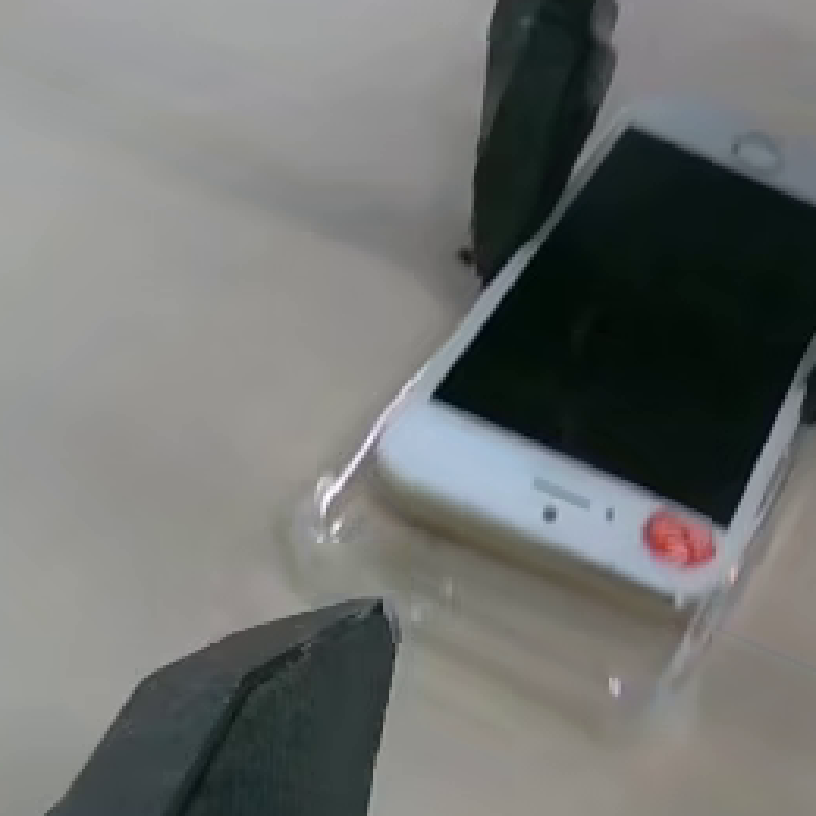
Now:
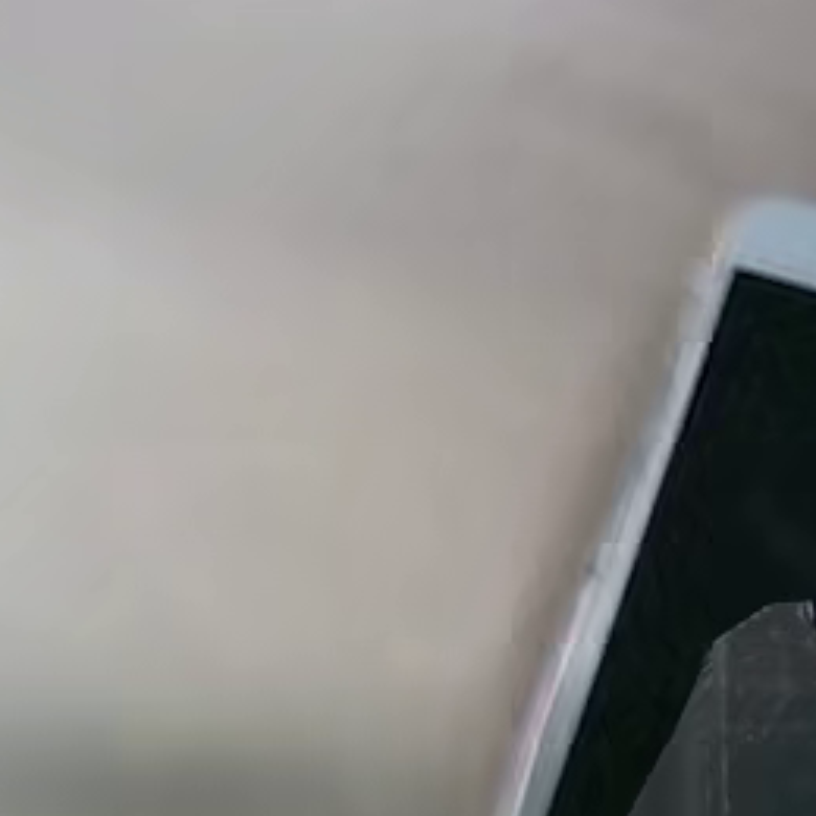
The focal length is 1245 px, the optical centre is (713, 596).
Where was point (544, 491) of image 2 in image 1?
[414, 301]
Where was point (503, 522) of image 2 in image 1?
[378, 314]
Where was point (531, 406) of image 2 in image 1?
[419, 252]
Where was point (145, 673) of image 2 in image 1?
[88, 354]
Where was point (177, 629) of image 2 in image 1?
[118, 334]
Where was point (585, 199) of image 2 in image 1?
hidden
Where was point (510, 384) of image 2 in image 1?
[406, 237]
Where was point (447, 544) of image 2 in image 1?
[332, 320]
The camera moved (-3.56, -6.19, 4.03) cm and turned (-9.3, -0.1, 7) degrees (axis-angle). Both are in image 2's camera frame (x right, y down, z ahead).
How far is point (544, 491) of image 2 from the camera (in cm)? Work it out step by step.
Match in image 1: (414, 301)
Lens distortion: small
With the camera's turn undone = (414, 301) rotated by (9.3, 0.1, -7) degrees = (353, 119)
Shift in y = 119 - 491 = -372 px
Pixels from centre = 119 - 596 = -477 px
Depth = (focal length × move down - pixels from centre × move ahead) / shift = (1245 × (-6.19) - (-477) × 4.03) / (-372) = (-7706.55 - (-1922.31)) / (-372) = -5784.24 / (-372) = 15.5 cm
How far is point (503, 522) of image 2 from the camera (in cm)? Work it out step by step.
Match in image 1: (378, 314)
Lens distortion: small
With the camera's turn undone = (378, 314) rotated by (9.3, 0.1, -7) degrees = (318, 138)
Shift in y = 138 - 522 = -384 px
Pixels from centre = 138 - 596 = -458 px
Depth = (focal length × move down - pixels from centre × move ahead) / shift = (1245 × (-6.19) - (-458) × 4.03) / (-384) = (-7706.55 - (-1845.74)) / (-384) = -5860.81 / (-384) = 15.3 cm
